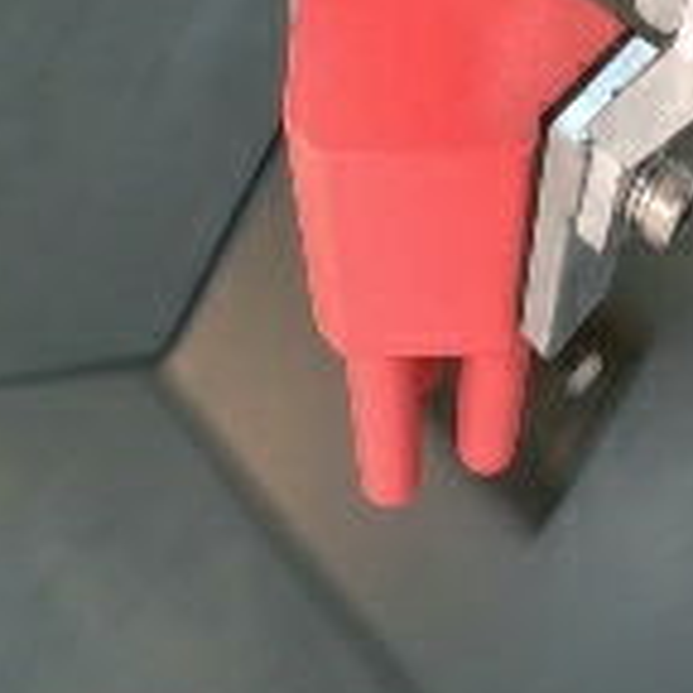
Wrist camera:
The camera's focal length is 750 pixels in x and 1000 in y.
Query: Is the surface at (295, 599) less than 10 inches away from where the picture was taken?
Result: no
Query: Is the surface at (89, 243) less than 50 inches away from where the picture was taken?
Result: yes
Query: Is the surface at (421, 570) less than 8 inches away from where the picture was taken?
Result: no
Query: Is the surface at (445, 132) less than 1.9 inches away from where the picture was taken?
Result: no
